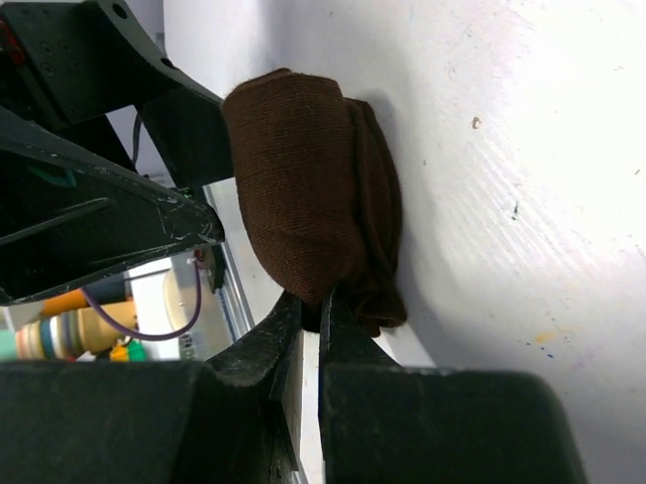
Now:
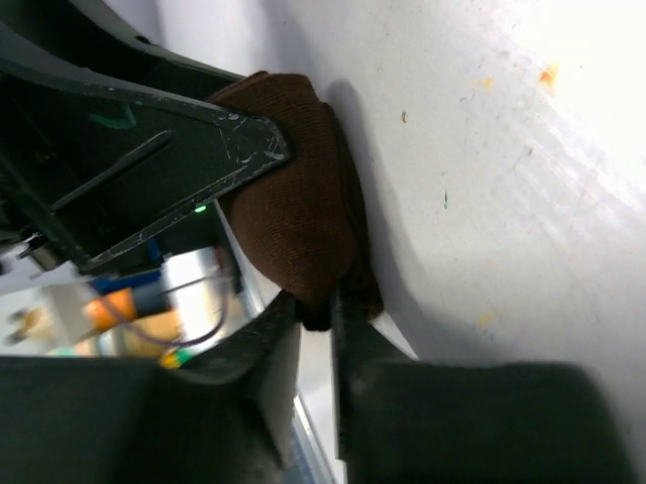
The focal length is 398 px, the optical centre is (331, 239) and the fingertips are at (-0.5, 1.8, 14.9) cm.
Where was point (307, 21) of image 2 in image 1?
[361, 15]
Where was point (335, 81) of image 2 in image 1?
[386, 79]
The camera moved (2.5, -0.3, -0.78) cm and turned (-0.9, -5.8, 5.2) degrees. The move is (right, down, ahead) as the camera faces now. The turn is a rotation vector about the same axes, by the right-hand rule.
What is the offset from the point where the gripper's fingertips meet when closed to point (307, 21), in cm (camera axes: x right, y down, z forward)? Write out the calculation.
Match in image 1: (361, 15)
Lens distortion: small
Corrected for the turn = (361, 15) rotated by (0.9, 5.8, -5.2) degrees = (381, 1)
Shift in x = 381 - 307 = 74 px
Pixels from centre = 381 - 331 = 50 px
Depth = (focal length * move right - pixels from centre * move ahead) / shift = (398 * 2.5 - 50 * (-0.78)) / 74 = (995 - (-39)) / 74 = 1034 / 74 = 14.0 cm
Right of the camera = (x - centre x) * depth / focal length = (307 - 331) * 14.0 / 398 = -0.8 cm
Down from the camera = (y - centre y) * depth / focal length = (21 - 239) * 14.0 / 398 = -7.7 cm
From the fingertips = (right, down, depth) - fingertips = (-0.8, -7.7, 14.0) - (-0.5, 1.8, 14.9) = (-0.3, -9.5, -0.9) cm
Between the fingers? no
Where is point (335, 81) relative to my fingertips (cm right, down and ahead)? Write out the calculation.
Match in image 1: (386, 79)
Lens distortion: small
Corrected for the turn = (386, 79) rotated by (0.9, 5.8, -5.2) degrees = (413, 62)
Shift in x = 413 - 335 = 78 px
Pixels from centre = 413 - 331 = 82 px
Depth = (focal length * move right - pixels from centre * move ahead) / shift = (398 * 2.5 - 82 * (-0.78)) / 78 = (995 - (-63.96)) / 78 = 1058.96 / 78 = 13.6 cm
Right of the camera = (x - centre x) * depth / focal length = (335 - 331) * 13.6 / 398 = 0.1 cm
Down from the camera = (y - centre y) * depth / focal length = (81 - 239) * 13.6 / 398 = -5.4 cm
From the fingertips = (right, down, depth) - fingertips = (0.1, -5.4, 13.6) - (-0.5, 1.8, 14.9) = (0.6, -7.2, -1.3) cm
Between the fingers? no
